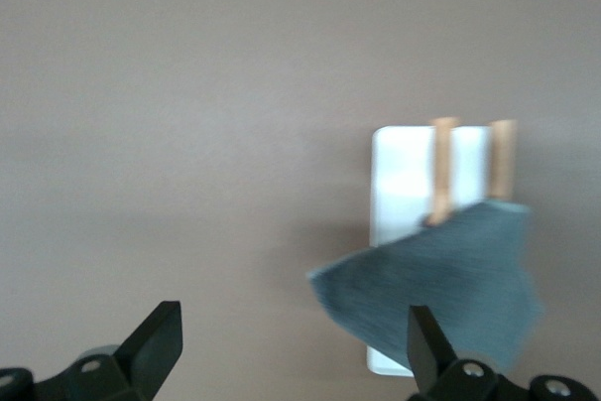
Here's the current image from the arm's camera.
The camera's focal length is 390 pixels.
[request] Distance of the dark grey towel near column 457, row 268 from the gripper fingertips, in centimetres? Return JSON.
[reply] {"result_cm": 12.8}
